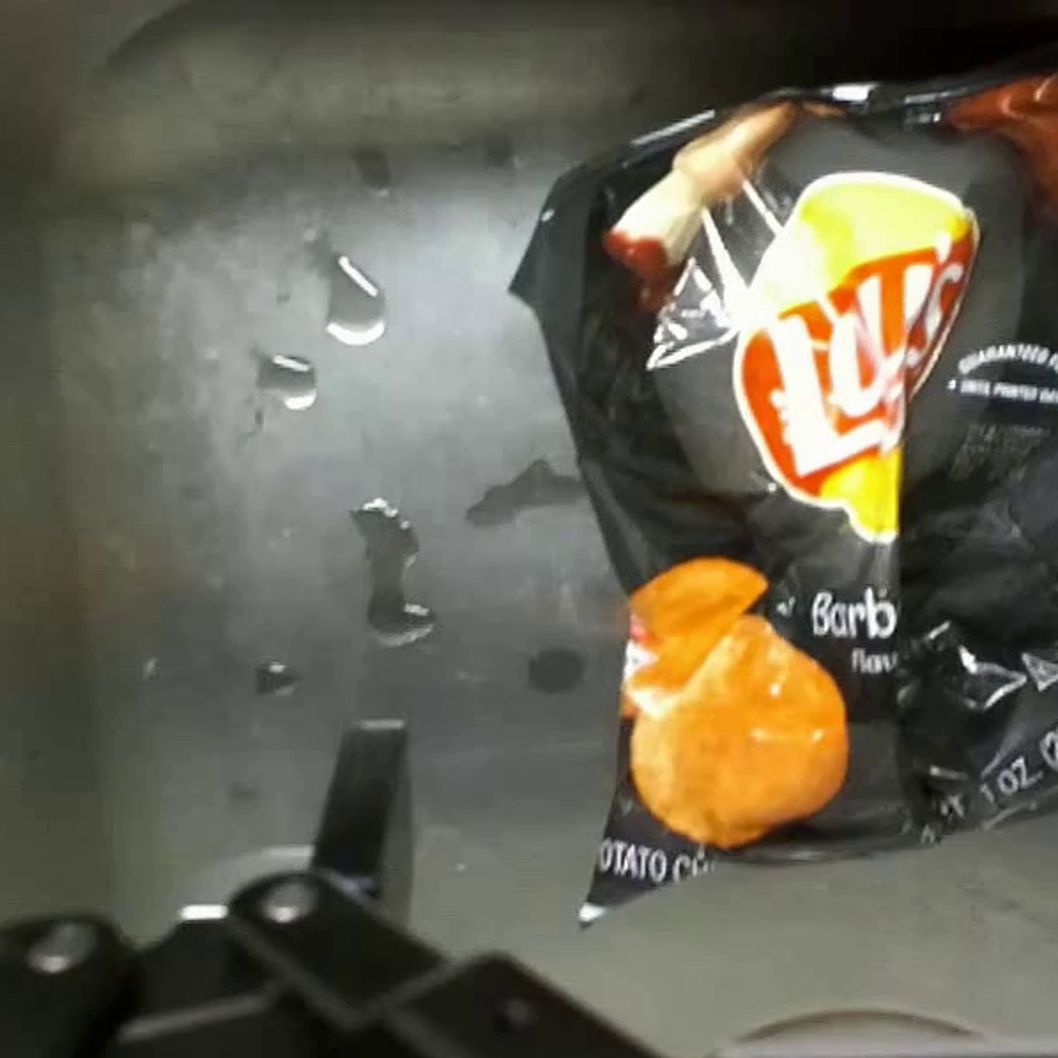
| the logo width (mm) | 31 |
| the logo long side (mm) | 56 |
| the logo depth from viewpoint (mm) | 216 |
